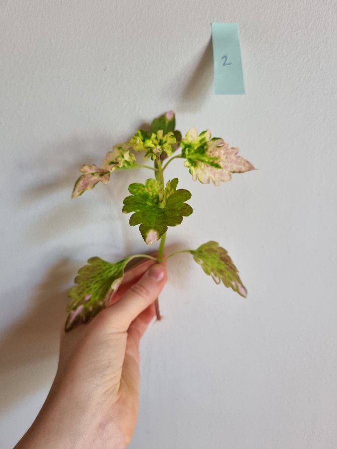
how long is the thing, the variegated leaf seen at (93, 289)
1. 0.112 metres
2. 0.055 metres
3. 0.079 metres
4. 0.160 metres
3
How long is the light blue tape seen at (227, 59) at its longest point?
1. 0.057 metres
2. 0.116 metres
1
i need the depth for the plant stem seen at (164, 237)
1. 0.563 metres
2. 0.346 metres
2
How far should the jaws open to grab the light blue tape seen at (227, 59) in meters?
0.022 metres
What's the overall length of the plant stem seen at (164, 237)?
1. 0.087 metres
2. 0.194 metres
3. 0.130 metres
3
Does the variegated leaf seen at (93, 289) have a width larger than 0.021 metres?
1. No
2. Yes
2
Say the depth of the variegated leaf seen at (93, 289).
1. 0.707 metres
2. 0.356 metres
2
